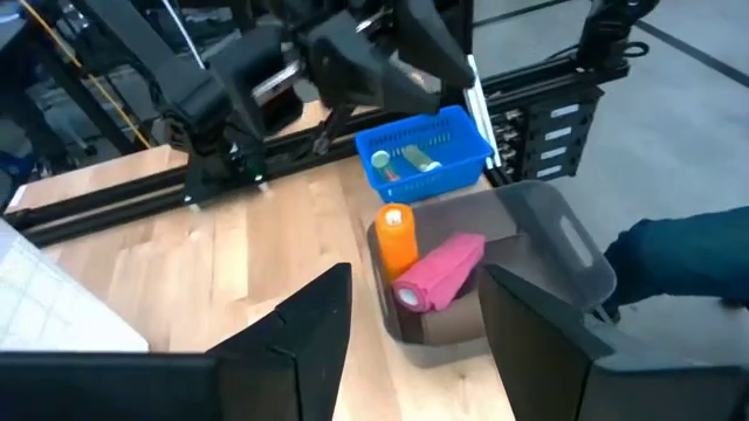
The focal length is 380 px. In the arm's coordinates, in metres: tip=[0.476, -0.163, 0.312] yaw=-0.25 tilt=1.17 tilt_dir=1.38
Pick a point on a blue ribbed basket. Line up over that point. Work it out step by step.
Blue ribbed basket: at (427, 147)
Where the gripper would land: below the picture
Offset right in the picture ≈ 0.029 m
Offset up in the picture ≈ 0.363 m
Picture right, in the arm's axes = (cos(yaw), sin(yaw)) = (cos(-0.25), sin(-0.25)) = (0.969, -0.247)
Picture up, in the arm's axes = (-sin(yaw), cos(yaw)) = (0.247, 0.969)
Move = offset right · picture right + offset up · picture up = 0.029 · (0.969, -0.247) + 0.363 · (0.247, 0.969) = (0.118, 0.345) m
New position = tip + move = (0.476, -0.163) + (0.118, 0.345) = (0.594, 0.182) m
Distance to move = √(0.118² + 0.345²) = 0.365 m
Lined up already (within 0.02 m)? 0.365 ≥ 0.02, so no
